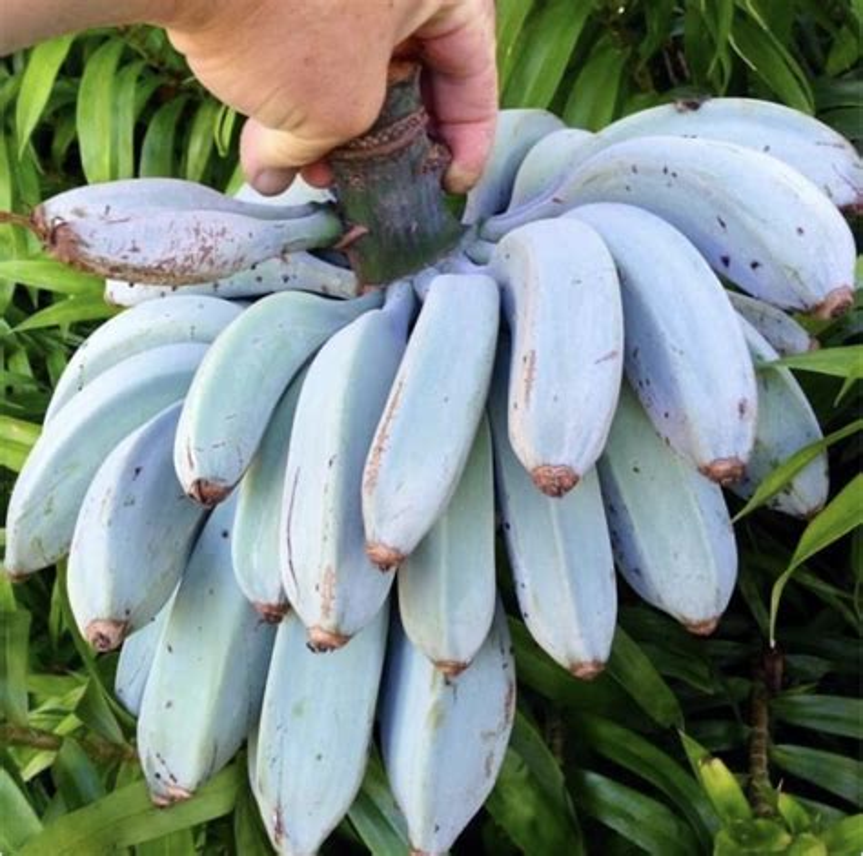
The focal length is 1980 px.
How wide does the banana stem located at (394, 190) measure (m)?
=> approx. 0.044 meters
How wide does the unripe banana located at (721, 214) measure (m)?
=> approx. 0.048 meters
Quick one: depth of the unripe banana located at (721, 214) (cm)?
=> approx. 78.3 centimeters
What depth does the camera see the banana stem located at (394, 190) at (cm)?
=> approx. 82.0 centimeters
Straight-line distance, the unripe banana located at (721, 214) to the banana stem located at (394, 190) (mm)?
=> approx. 136 millimeters
